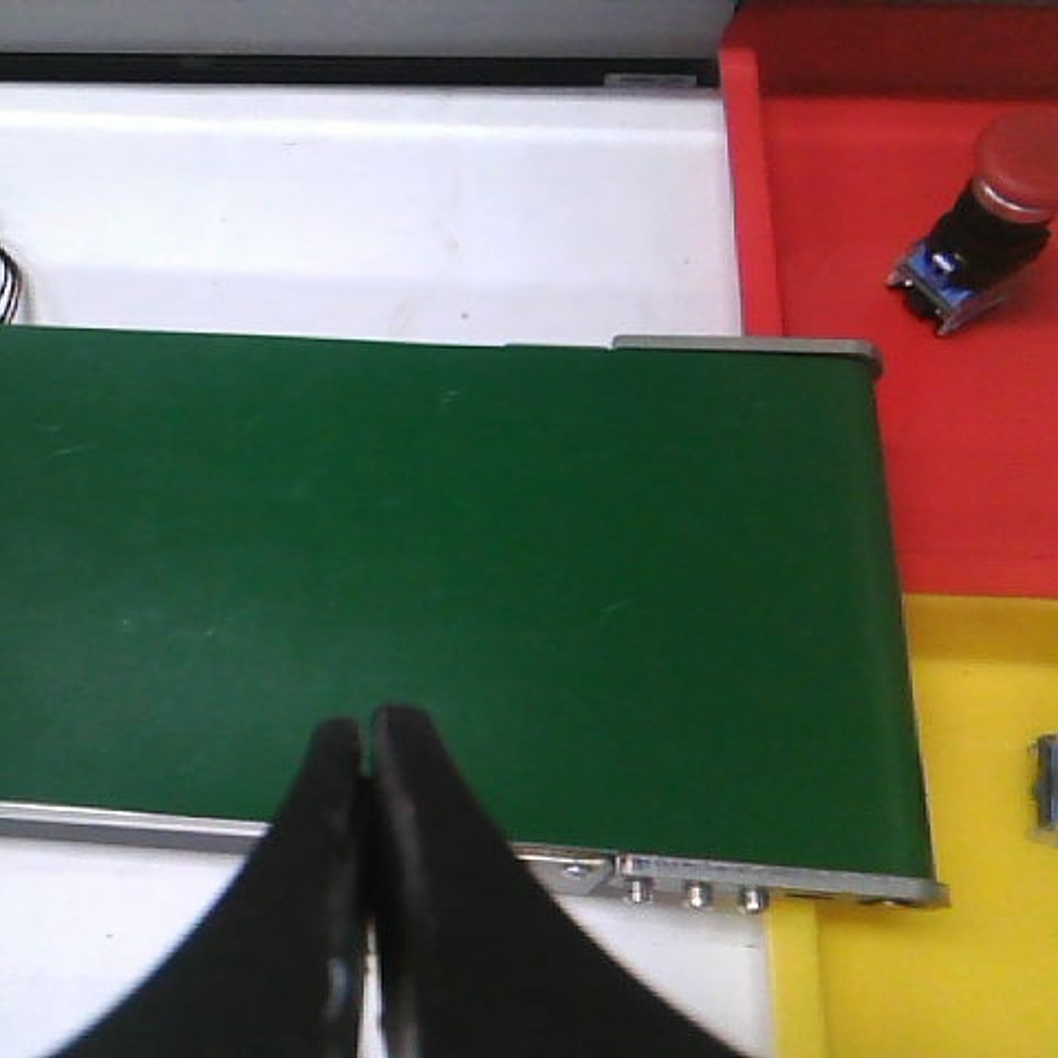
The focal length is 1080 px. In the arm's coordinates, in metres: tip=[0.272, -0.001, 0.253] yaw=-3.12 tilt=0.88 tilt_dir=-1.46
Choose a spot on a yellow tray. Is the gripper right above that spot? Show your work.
Yellow tray: pixel (970, 979)
Where the gripper would land: (459, 972)
Gap right in the image ≈ 0.141 m
Gap up in the image ≈ -0.001 m
Image right, in the arm's axes = (cos(yaw), sin(yaw)) = (cos(-3.12), sin(-3.12)) = (-1.000, -0.022)
Image up, in the arm's axes = (-sin(yaw), cos(yaw)) = (0.022, -1.000)
Move = gap right · image right + gap up · image up = 0.141 · (-1.000, -0.022) + (-0.001) · (0.022, -1.000) = (-0.141, -0.002) m
New position = tip + move = (0.272, -0.001) + (-0.141, -0.002) = (0.131, -0.003) m
Length of the move = √((-0.141)² + (-0.002)²) = 0.141 m
Lined up (within 0.02 m)? 0.141 ≥ 0.02, so no
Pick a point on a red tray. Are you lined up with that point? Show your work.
Red tray: pixel (862, 104)
Where the gripper would land: (459, 972)
Gap right in the image ≈ 0.184 m
Gap up in the image ≈ 0.323 m
Image right, in the arm's axes = (cos(yaw), sin(yaw)) = (cos(-3.12), sin(-3.12)) = (-1.000, -0.022)
Image up, in the arm's axes = (-sin(yaw), cos(yaw)) = (0.022, -1.000)
Move = gap right · image right + gap up · image up = 0.184 · (-1.000, -0.022) + 0.323 · (0.022, -1.000) = (-0.177, -0.327) m
New position = tip + move = (0.272, -0.001) + (-0.177, -0.327) = (0.095, -0.328) m
Length of the move = √((-0.177)² + (-0.327)²) = 0.372 m
Lined up (within 0.02 m)? 0.372 ≥ 0.02, so no
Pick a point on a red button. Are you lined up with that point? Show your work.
Red button: pixel (1023, 153)
Where the gripper would land: (459, 972)
Gap right in the image ≈ 0.192 m
Gap up in the image ≈ 0.225 m
Image right, in the arm's axes = (cos(yaw), sin(yaw)) = (cos(-3.12), sin(-3.12)) = (-1.000, -0.022)
Image up, in the arm's axes = (-sin(yaw), cos(yaw)) = (0.022, -1.000)
Move = gap right · image right + gap up · image up = 0.192 · (-1.000, -0.022) + 0.225 · (0.022, -1.000) = (-0.187, -0.229) m
New position = tip + move = (0.272, -0.001) + (-0.187, -0.229) = (0.085, -0.230) m
Length of the move = √((-0.187)² + (-0.229)²) = 0.296 m
Lined up (within 0.02 m)? 0.296 ≥ 0.02, so no
